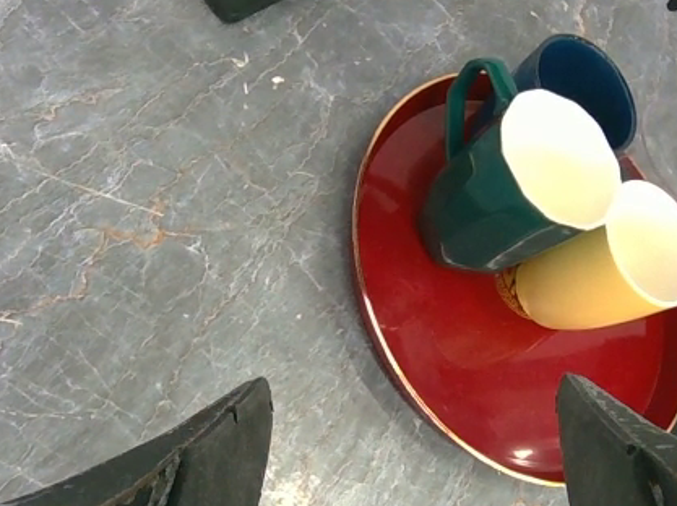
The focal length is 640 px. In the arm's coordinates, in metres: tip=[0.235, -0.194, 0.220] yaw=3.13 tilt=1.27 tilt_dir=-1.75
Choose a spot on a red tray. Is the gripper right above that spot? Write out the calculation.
Red tray: at (413, 328)
Going straight down, the gripper lands at: (226, 472)
Gap right in the picture ≈ 0.105 m
Gap up in the picture ≈ 0.093 m
Picture right, in the arm's axes = (cos(yaw), sin(yaw)) = (cos(3.13), sin(3.13)) = (-1.000, 0.012)
Picture up, in the arm's axes = (-sin(yaw), cos(yaw)) = (-0.012, -1.000)
Move = gap right * picture right + gap up * picture up = 0.105 * (-1.000, 0.012) + 0.093 * (-0.012, -1.000) = (-0.106, -0.092) m
New position = tip + move = (0.235, -0.194) + (-0.106, -0.092) = (0.129, -0.286) m
Distance to move = sqrt((-0.106)^2 + (-0.092)^2) = 0.140 m
Lined up (within 0.02 m)? 0.140 >= 0.02, so no
